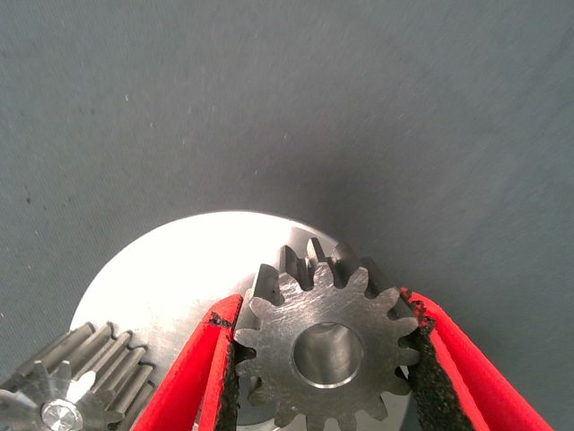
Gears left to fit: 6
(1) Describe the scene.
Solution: Two red gripper fingers with dark, rough inner pads are around a metal gear that has a round hole in its middle. Below it is a round, shiny silver disc, with another gear at the lower left. The background is a plain dark grey surface.
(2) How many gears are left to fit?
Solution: 6 gears
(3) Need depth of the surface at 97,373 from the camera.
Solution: 4.2 in
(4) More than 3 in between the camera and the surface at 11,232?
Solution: yes
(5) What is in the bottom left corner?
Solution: It is a metal gear with long teeth, partly cut off by the edge of the photo.
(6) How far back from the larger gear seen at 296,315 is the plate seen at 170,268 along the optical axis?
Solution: 2.0 in
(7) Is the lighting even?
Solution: No, there is a bright glare on the shiny metal and a soft dark shadow on the grey surface.
